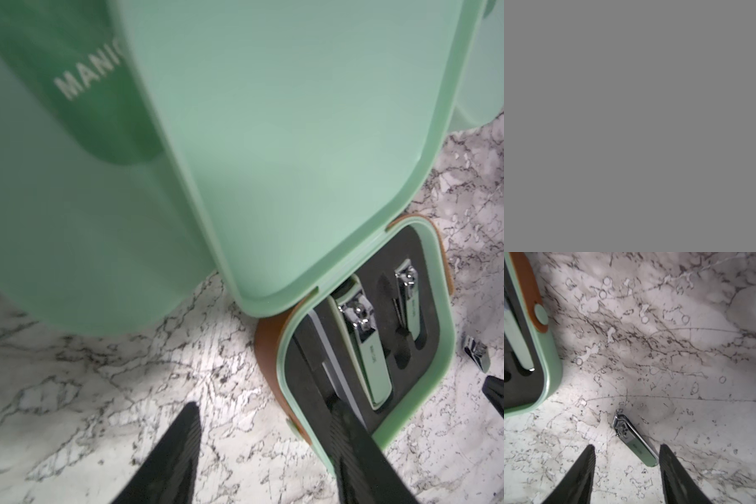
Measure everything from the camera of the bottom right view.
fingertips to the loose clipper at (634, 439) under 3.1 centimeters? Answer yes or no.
yes
